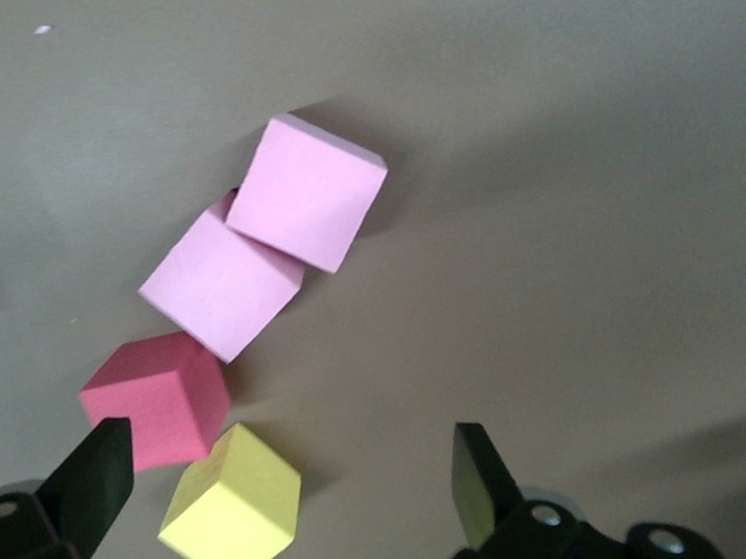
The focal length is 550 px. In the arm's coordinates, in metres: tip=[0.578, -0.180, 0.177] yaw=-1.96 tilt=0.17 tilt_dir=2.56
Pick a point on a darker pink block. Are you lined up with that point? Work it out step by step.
Darker pink block: pixel (159, 394)
Spot straight below the gripper: (321, 268)
Offset right in the image ~ -0.089 m
Offset up in the image ~ -0.056 m
Image right, in the arm's axes = (cos(yaw), sin(yaw)) = (cos(-1.96), sin(-1.96)) = (-0.379, -0.925)
Image up, in the arm's axes = (-sin(yaw), cos(yaw)) = (0.925, -0.379)
Move = offset right * image right + offset up * image up = -0.089 * (-0.379, -0.925) + (-0.056) * (0.925, -0.379) = (-0.018, 0.104) m
Target = tip + move = (0.578, -0.180) + (-0.018, 0.104) = (0.560, -0.076) m
Distance to move = sqrt((-0.018)**2 + 0.104**2) = 0.106 m
Lined up (within 0.02 m)? 0.106 >= 0.02, so no
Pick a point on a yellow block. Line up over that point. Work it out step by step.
Yellow block: pixel (232, 503)
Spot straight below the gripper: (321, 268)
Offset right in the image ~ -0.054 m
Offset up in the image ~ -0.130 m
Image right, in the arm's axes = (cos(yaw), sin(yaw)) = (cos(-1.96), sin(-1.96)) = (-0.379, -0.925)
Image up, in the arm's axes = (-sin(yaw), cos(yaw)) = (0.925, -0.379)
Move = offset right * image right + offset up * image up = -0.054 * (-0.379, -0.925) + (-0.130) * (0.925, -0.379) = (-0.100, 0.099) m
Target = tip + move = (0.578, -0.180) + (-0.100, 0.099) = (0.478, -0.081) m
Distance to move = sqrt((-0.100)**2 + 0.099**2) = 0.141 m
Lined up before moving (within 0.02 m)? 0.141 >= 0.02, so no
